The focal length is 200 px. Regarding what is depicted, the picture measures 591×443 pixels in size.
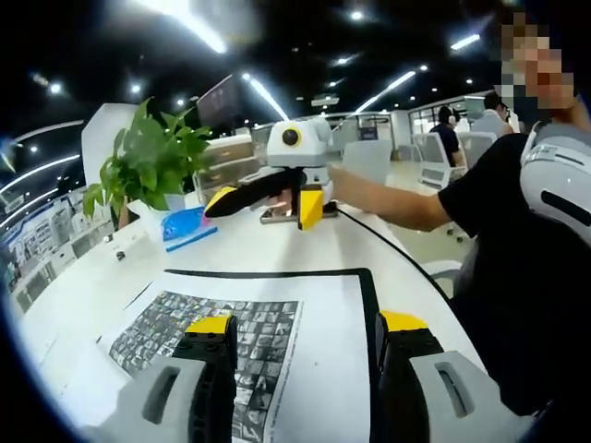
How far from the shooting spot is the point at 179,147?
349 millimetres

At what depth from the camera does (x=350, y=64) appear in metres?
2.940

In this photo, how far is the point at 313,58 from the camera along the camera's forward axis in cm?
274.9

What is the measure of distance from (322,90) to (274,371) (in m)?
5.430

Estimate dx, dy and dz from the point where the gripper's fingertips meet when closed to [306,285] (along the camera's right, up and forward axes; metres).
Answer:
(0.005, -0.014, 0.073)

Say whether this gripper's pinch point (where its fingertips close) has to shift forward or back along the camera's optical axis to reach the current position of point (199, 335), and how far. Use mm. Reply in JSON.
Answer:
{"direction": "back", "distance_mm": 49}

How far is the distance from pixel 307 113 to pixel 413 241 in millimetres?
4846

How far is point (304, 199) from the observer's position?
0.172m

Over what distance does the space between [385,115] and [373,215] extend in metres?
6.124

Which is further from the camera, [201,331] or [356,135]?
[356,135]

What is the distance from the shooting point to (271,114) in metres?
4.937

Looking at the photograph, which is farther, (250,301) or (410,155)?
(410,155)

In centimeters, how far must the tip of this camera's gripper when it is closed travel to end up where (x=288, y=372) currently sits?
5.4

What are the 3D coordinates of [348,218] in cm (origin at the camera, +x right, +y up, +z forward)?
(8.6, 1.1, 36.6)

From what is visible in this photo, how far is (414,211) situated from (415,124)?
641.6cm

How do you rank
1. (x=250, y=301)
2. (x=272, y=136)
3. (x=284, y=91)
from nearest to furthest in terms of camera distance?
(x=250, y=301) < (x=272, y=136) < (x=284, y=91)

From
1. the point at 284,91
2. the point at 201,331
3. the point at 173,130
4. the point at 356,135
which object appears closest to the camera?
the point at 201,331

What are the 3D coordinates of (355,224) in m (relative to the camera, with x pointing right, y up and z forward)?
(0.090, -0.001, 0.334)

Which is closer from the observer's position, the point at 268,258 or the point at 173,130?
the point at 268,258

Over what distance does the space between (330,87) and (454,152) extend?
3956 millimetres

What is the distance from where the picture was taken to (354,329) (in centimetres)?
13.4

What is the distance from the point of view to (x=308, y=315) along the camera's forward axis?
157 millimetres

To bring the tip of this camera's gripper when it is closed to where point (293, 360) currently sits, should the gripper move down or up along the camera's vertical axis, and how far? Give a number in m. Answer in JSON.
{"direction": "down", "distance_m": 0.046}

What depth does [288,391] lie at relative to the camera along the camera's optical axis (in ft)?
0.294

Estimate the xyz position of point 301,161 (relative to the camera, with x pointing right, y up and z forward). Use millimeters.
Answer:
(-2, 84, 249)

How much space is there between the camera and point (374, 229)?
0.304 m

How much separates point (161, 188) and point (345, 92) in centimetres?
545.2
